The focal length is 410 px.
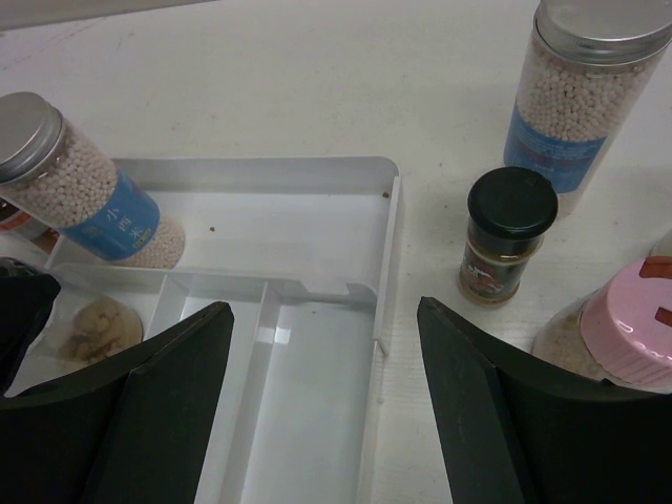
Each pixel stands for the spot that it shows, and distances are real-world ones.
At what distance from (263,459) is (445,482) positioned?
11.3 centimetres

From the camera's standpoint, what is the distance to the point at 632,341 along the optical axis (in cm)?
15.7

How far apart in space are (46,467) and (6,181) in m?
0.227

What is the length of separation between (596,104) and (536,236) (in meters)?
0.074

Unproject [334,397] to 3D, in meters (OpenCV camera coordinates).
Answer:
(-0.002, 0.093, 0.270)

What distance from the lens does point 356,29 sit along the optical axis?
1.430 feet

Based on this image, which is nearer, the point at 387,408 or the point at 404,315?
the point at 387,408

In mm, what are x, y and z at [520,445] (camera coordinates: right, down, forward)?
(30, 31, 67)

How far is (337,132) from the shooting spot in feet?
1.234

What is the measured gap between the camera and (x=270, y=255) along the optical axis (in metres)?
0.330

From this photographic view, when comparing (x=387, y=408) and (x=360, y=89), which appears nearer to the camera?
(x=387, y=408)

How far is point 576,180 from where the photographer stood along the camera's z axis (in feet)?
0.825

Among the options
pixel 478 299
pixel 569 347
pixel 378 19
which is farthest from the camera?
pixel 378 19

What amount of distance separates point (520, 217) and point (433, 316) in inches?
3.65

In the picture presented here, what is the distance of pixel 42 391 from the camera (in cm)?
7.2

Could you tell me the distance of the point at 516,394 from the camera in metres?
0.068

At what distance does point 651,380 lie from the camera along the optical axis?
16.5 centimetres
